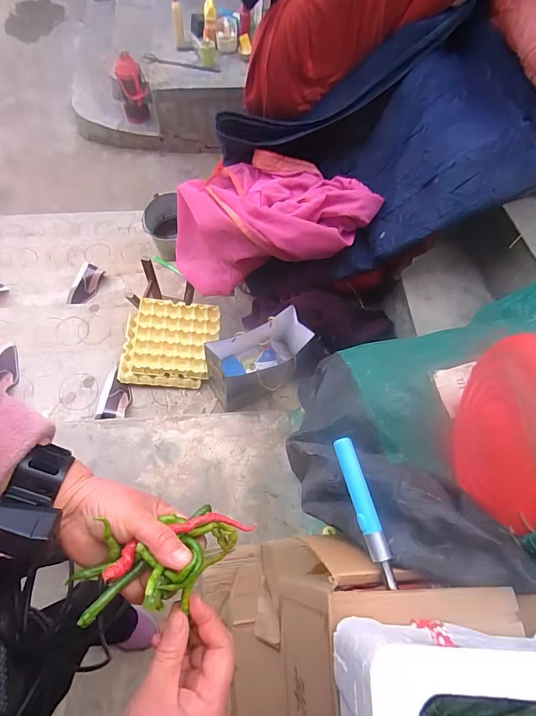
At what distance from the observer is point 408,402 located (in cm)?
79.5

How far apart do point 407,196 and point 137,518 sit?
1.217 m

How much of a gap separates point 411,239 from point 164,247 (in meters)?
1.284

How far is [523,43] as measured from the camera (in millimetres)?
1036

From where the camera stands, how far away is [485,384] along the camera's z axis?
0.668 metres

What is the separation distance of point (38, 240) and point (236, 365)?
5.175ft

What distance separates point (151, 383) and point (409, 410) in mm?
901

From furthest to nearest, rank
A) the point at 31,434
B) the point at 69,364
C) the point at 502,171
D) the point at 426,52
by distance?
the point at 69,364
the point at 426,52
the point at 502,171
the point at 31,434

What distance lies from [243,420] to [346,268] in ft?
2.031

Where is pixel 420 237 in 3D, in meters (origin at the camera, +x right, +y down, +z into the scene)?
(0.443, -0.346, 1.183)

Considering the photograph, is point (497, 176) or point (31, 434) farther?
point (497, 176)

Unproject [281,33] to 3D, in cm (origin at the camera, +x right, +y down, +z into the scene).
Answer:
(3.1, -88.0, 111.6)

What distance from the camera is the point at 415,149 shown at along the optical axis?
1208 millimetres

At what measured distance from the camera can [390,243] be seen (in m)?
1.243

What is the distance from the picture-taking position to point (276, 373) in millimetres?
1159

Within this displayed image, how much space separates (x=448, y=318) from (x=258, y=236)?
2.145 ft

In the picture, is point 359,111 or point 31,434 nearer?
point 31,434

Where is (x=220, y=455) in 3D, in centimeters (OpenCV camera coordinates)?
(-15.1, 30.7, 117.1)

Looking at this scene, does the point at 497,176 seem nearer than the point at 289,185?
Yes

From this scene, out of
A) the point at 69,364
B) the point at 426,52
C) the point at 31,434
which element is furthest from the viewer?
the point at 69,364

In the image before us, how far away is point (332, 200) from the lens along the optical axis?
1204 mm

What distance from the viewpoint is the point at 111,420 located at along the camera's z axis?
3.933ft

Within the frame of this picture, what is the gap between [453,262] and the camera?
1.308 meters
